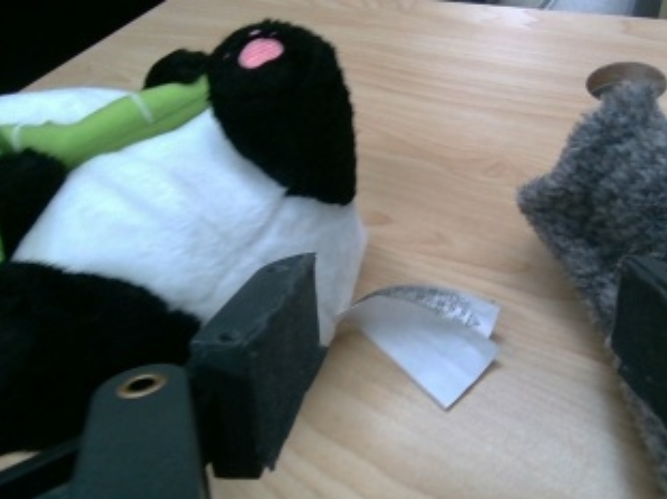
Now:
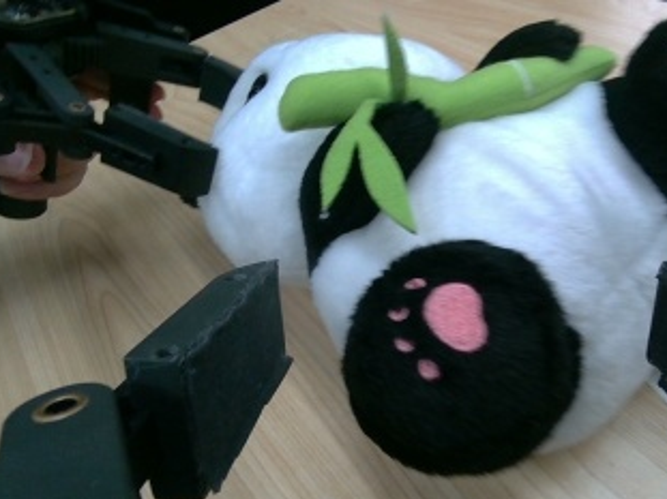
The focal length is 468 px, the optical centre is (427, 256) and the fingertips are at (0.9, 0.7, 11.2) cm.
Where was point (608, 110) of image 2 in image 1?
[219, 119]
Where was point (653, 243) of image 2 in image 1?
[272, 222]
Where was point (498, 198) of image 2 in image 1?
[95, 217]
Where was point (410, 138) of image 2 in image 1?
[15, 182]
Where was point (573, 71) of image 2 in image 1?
[199, 91]
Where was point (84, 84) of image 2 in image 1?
out of view
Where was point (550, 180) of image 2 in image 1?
[145, 192]
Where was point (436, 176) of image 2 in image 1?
[53, 210]
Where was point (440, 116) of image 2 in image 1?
[62, 156]
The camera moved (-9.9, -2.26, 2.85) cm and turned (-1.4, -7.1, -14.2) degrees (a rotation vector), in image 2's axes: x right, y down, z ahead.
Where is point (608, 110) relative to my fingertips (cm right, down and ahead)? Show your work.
In image 1: (219, 119)
Lens distortion: small
Corrected for the turn = (219, 119) rotated by (1.4, 7.1, 14.2) degrees = (322, 74)
Disparity in x = 322 - 608 = -286 px
Pixels from centre = 322 - 427 = -105 px
Depth = (focal length × move right - pixels from centre × move ahead) / disparity = (468 × (-9.9) - (-105) × 2.85) / (-286) = (-4633.2 - (-299.25)) / (-286) = -4333.95 / (-286) = 15.2 cm
Right of the camera = (x - centre x) × depth / focal length = (608 - 427) × 15.2 / 468 = 5.9 cm
Down from the camera = (y - centre y) × depth / focal length = (110 - 256) × 15.2 / 468 = -4.7 cm
Offset = (right, down, depth) - fingertips = (5.9, -4.7, 15.2) - (0.9, 0.7, 11.2) = (5.0, -5.4, 4.0) cm
Between the fingers? no
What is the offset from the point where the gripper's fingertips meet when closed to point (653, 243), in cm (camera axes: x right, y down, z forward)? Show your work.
In image 1: (272, 222)
Lens distortion: small
Corrected for the turn = (272, 222) rotated by (1.4, 7.1, 14.2) degrees = (347, 183)
Disparity in x = 347 - 653 = -306 px
Pixels from centre = 347 - 427 = -80 px
Depth = (focal length × move right - pixels from centre × move ahead) / disparity = (468 × (-9.9) - (-80) × 2.85) / (-306) = (-4633.2 - (-228)) / (-306) = -4405.2 / (-306) = 14.4 cm
Right of the camera = (x - centre x) × depth / focal length = (653 - 427) × 14.4 / 468 = 7.0 cm
Down from the camera = (y - centre y) × depth / focal length = (243 - 256) × 14.4 / 468 = -0.4 cm
Offset = (right, down, depth) - fingertips = (7.0, -0.4, 14.4) - (0.9, 0.7, 11.2) = (6.1, -1.1, 3.2) cm
Between the fingers? no
